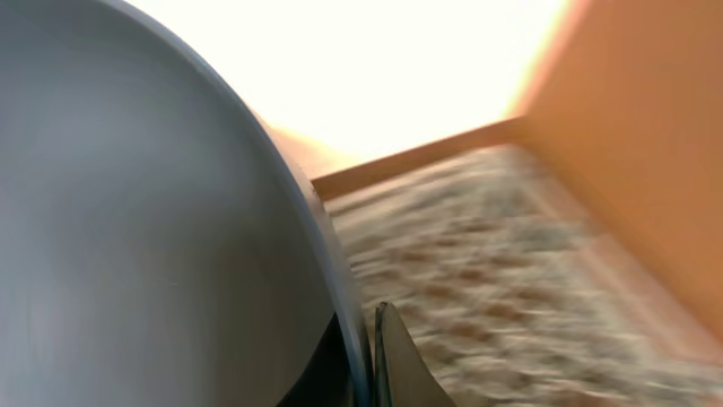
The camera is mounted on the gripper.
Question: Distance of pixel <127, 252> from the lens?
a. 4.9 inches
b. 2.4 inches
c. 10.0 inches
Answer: a

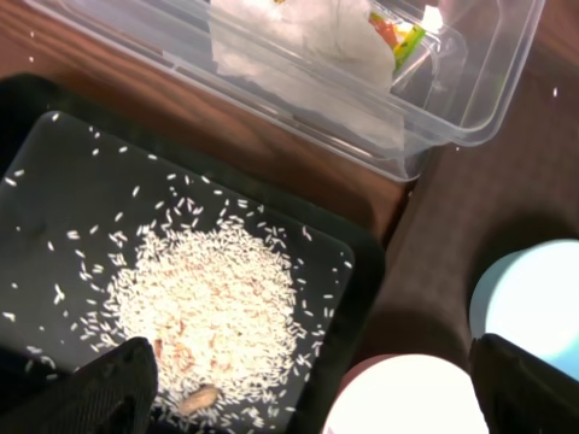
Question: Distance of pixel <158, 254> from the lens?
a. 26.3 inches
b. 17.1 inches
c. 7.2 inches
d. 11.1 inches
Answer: d

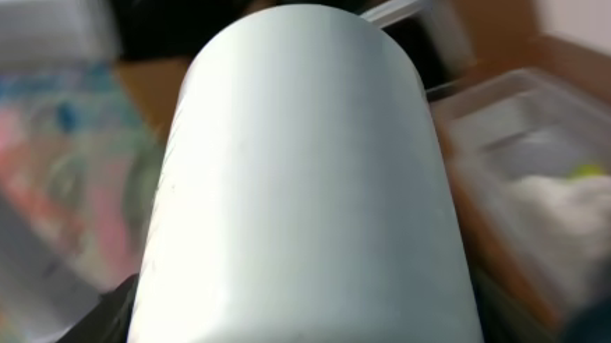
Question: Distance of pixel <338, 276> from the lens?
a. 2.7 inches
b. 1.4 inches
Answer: a

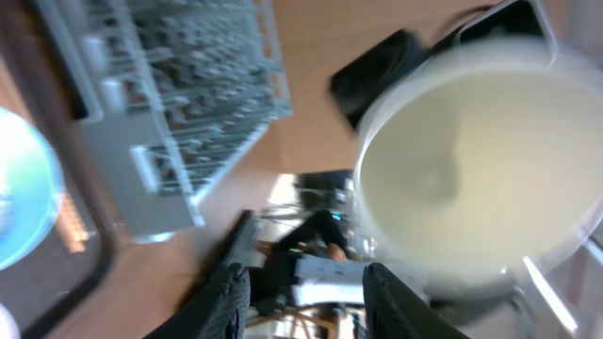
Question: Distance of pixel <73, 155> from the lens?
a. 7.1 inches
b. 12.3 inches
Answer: b

